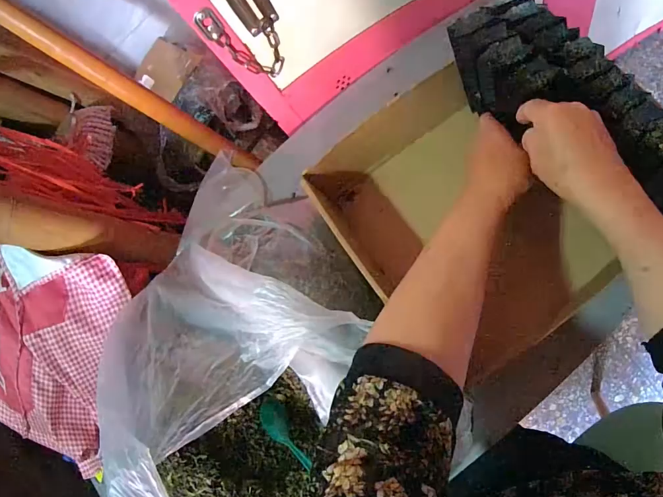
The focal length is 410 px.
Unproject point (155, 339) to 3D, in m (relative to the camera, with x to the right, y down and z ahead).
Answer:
(-0.205, 0.095, 0.418)

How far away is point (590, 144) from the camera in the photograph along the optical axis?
9.90 inches

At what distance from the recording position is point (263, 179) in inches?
21.73

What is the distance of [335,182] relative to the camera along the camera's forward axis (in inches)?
19.51

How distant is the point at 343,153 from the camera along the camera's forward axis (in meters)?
0.434

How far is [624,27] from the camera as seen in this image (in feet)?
2.578

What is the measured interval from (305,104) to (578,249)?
1.304 ft

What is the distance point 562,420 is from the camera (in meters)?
0.771

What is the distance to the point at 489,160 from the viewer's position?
32.4 centimetres

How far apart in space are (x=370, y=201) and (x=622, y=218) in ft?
0.944

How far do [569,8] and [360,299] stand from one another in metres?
0.726

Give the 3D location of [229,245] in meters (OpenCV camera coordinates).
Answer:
(-0.117, -0.004, 0.448)

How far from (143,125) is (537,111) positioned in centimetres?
80.7

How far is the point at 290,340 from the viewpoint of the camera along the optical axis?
13.34 inches

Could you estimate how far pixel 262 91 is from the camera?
1.575 ft

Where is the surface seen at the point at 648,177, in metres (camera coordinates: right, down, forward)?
(0.272, -0.070, 0.273)
